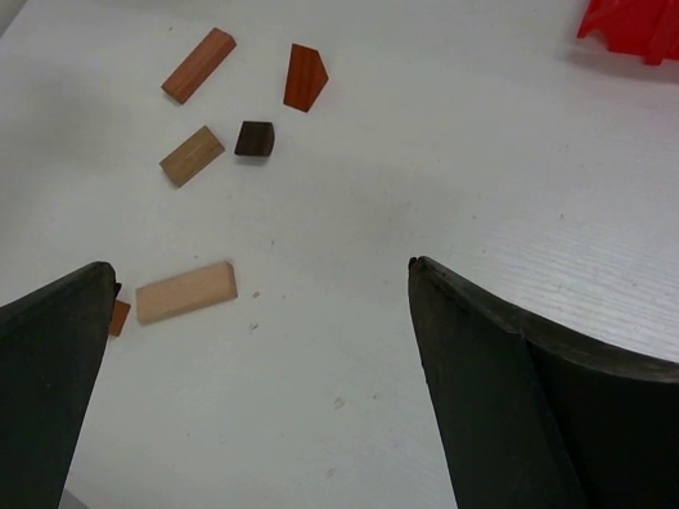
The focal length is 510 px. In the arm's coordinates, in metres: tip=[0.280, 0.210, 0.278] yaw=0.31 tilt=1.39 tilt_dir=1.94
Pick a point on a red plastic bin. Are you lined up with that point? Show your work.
Red plastic bin: at (637, 8)
Spot straight below the gripper: (389, 394)
Offset right in the image ≈ 0.211 m
Offset up in the image ≈ 0.233 m
Image right, in the arm's axes = (cos(yaw), sin(yaw)) = (cos(0.31), sin(0.31)) = (0.952, 0.305)
Image up, in the arm's axes = (-sin(yaw), cos(yaw)) = (-0.305, 0.952)
Move = offset right × image right + offset up × image up = 0.211 × (0.952, 0.305) + 0.233 × (-0.305, 0.952) = (0.130, 0.286) m
Goal = tip + move = (0.280, 0.210) + (0.130, 0.286) = (0.410, 0.496) m
Length of the move = √(0.130² + 0.286²) = 0.314 m
Lined up (within 0.02 m)? 0.314 ≥ 0.02, so no
